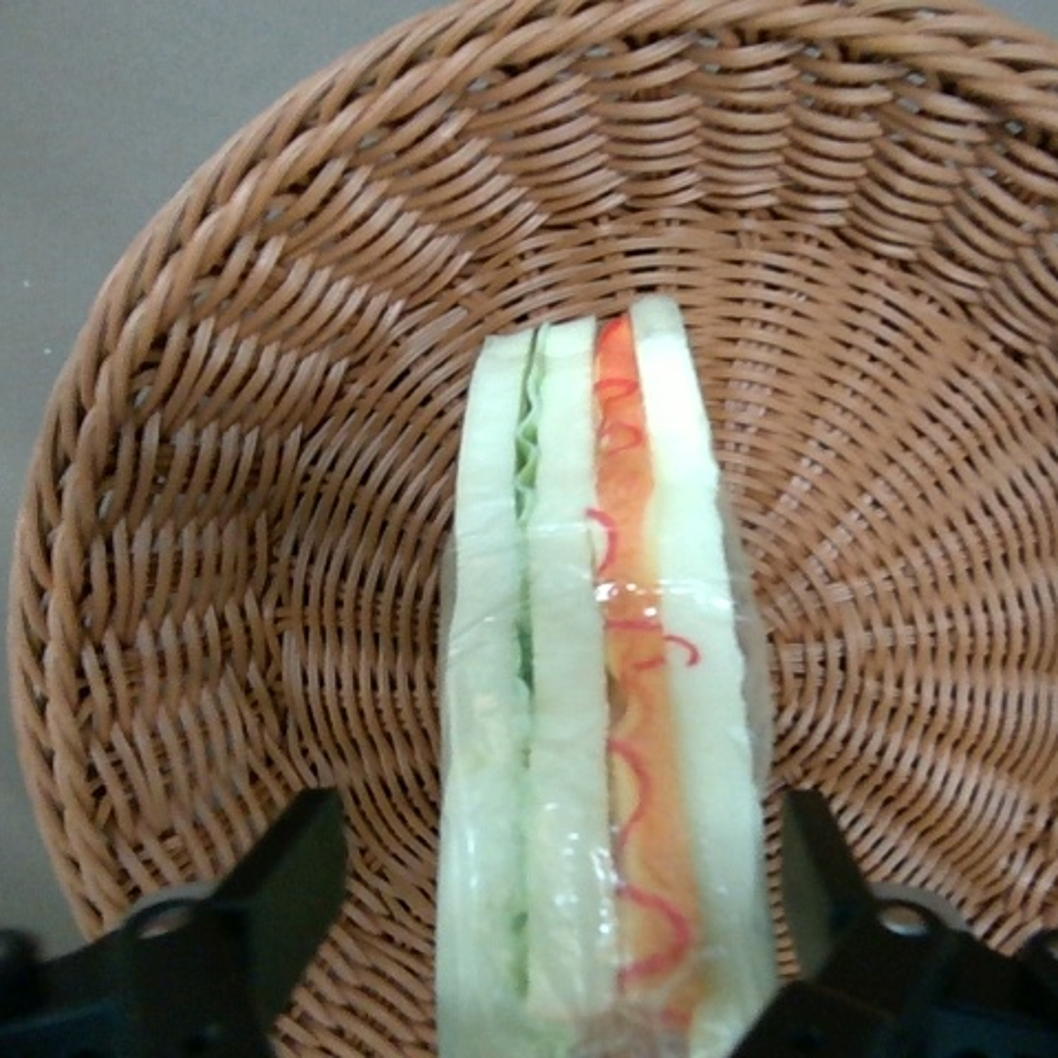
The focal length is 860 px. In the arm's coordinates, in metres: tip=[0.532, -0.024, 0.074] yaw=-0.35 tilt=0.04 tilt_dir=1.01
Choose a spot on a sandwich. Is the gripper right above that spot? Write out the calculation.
Sandwich: pixel (567, 838)
Spot straight below the gripper: (568, 814)
Gap right in the image ≈ 0.002 m
Gap up in the image ≈ 0.014 m (measured in the arm's xy plane; from this camera angle, the point appears below the landing spot)
Image right, in the arm's axes = (cos(yaw), sin(yaw)) = (cos(-0.35), sin(-0.35)) = (0.939, -0.343)
Image up, in the arm's axes = (-sin(yaw), cos(yaw)) = (0.343, 0.939)
Move = gap right × image right + gap up × image up = 0.002 × (0.939, -0.343) + 0.014 × (0.343, 0.939) = (0.007, 0.012) m
Target = tip + move = (0.532, -0.024) + (0.007, 0.012) = (0.539, -0.012) m
Distance to move = √(0.007² + 0.012²) = 0.014 m
Lined up (within 0.02 m)? 0.014 < 0.02, so yes
